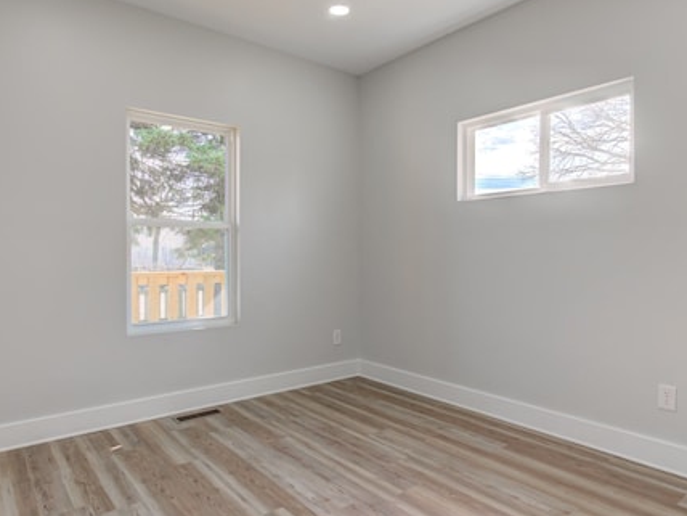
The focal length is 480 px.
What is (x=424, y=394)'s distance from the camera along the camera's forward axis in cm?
388

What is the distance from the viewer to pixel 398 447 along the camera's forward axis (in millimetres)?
2875

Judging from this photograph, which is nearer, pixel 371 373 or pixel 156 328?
pixel 156 328

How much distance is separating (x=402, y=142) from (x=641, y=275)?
2.16m

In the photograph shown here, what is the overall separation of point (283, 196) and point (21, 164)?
1822 mm

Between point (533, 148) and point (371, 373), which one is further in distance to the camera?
point (371, 373)

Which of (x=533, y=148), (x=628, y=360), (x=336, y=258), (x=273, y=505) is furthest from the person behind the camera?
(x=336, y=258)

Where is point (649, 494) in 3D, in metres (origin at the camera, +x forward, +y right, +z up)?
(2.26, 1.46, -1.12)

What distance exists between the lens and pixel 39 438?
294cm

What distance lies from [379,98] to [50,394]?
3.37 meters

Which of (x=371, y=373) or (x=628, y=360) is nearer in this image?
(x=628, y=360)

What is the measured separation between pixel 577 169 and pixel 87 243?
3.13 metres

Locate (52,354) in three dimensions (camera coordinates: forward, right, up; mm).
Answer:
(3011, -1784, -589)

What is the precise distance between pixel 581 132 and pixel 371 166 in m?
1.92

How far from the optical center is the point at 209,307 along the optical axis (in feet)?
12.3

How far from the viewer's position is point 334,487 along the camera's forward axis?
7.86 ft

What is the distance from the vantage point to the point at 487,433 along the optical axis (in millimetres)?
3069

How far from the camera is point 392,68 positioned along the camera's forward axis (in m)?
4.17

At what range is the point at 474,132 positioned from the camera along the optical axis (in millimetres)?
3579

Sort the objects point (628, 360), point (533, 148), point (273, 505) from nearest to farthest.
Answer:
point (273, 505), point (628, 360), point (533, 148)

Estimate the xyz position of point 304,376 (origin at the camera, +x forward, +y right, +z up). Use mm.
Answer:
(4164, -332, -1020)

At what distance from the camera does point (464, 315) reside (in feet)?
11.7

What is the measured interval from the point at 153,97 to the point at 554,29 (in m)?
2.70
